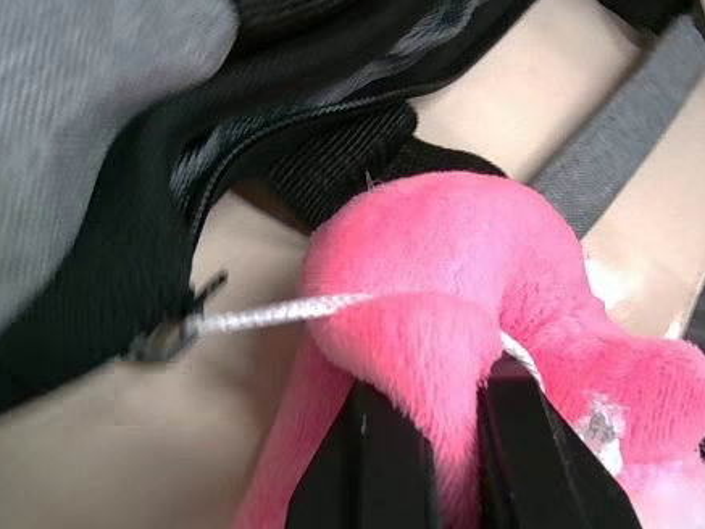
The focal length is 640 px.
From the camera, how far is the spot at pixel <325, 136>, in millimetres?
~141 mm.

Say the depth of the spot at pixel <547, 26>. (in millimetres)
~200 mm.

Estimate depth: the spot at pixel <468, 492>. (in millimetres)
~68 mm.

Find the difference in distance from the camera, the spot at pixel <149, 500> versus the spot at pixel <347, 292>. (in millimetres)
~23 mm.

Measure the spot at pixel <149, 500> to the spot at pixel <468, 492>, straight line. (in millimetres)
~63 mm.

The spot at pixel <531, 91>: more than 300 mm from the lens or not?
No.

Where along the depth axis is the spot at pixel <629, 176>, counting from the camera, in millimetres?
~188 mm.

